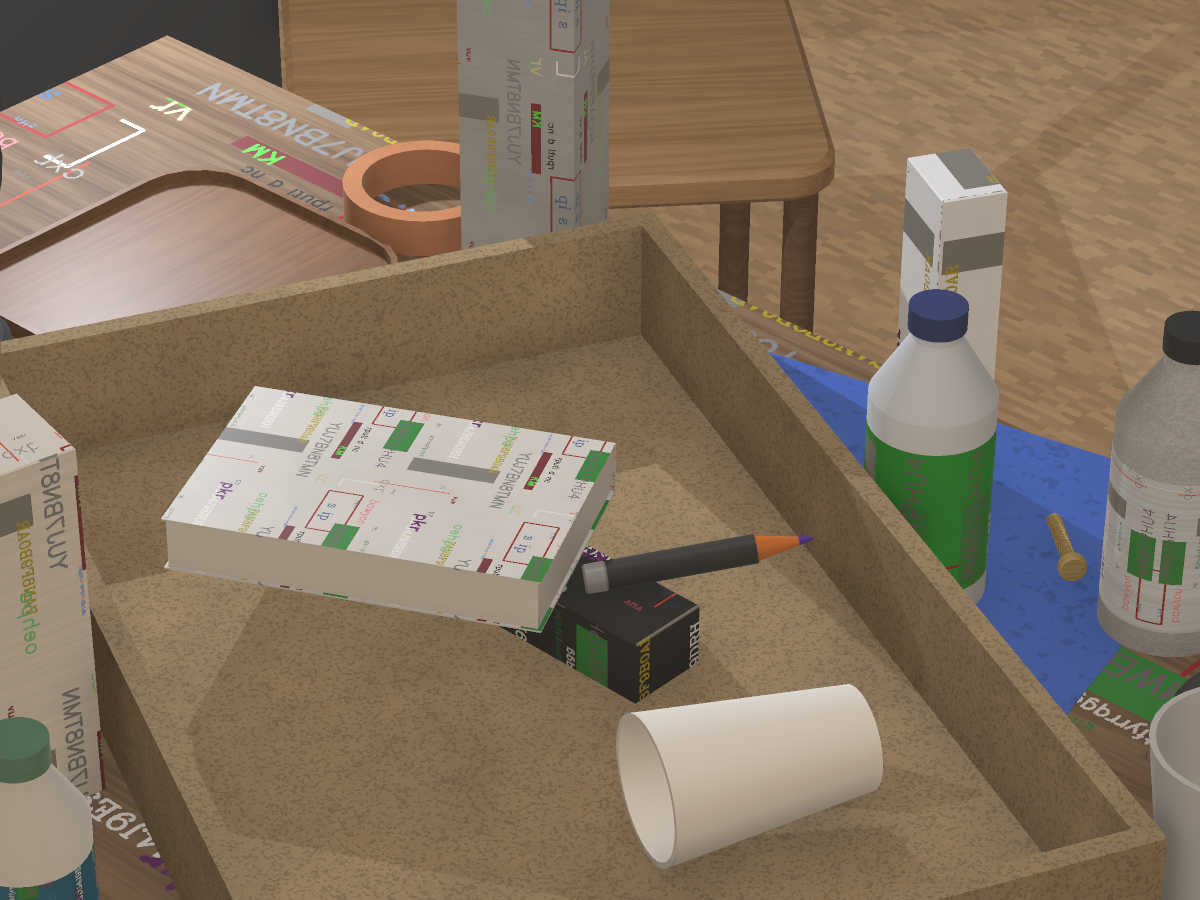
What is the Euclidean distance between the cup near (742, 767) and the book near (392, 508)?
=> roughly 0.26 m
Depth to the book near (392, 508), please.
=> Approximately 1.91 m.
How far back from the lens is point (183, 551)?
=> Depth: 1.90 m.
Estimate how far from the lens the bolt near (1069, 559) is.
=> Roughly 1.97 m from the viewpoint.
